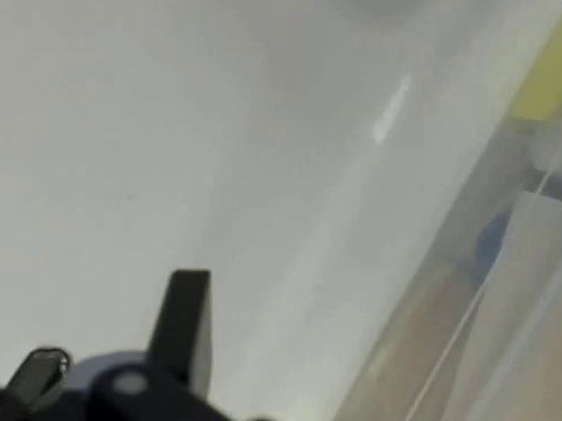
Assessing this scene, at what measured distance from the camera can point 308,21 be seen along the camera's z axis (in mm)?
333

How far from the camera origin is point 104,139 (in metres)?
0.319

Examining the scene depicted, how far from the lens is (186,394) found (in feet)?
0.371

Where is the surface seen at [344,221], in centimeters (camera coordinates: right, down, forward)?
(2.7, 0.5, 35.8)

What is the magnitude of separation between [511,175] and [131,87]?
0.541 ft

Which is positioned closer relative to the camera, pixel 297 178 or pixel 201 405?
pixel 201 405

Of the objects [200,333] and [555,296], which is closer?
[200,333]

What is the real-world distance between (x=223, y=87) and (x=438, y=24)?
9.6 cm

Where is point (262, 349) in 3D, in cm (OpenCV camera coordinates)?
(-0.8, 6.0, 36.0)

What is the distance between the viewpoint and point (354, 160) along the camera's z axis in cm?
35.3

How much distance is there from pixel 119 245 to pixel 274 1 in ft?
0.373

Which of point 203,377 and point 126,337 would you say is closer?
point 203,377

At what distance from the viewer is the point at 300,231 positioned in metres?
0.352

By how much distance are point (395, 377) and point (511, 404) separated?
0.273 ft

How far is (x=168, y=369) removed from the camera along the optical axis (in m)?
0.124

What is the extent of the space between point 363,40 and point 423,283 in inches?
4.41

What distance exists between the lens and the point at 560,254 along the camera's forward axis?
310 millimetres

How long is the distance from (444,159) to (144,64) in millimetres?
137

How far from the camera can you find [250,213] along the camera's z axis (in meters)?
0.343

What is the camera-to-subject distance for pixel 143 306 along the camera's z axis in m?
0.339

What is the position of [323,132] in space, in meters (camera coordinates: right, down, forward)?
(0.018, -0.032, 0.345)

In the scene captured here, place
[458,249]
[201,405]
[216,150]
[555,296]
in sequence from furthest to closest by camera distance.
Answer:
[458,249]
[216,150]
[555,296]
[201,405]

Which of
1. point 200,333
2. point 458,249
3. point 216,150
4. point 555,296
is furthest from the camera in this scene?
point 458,249
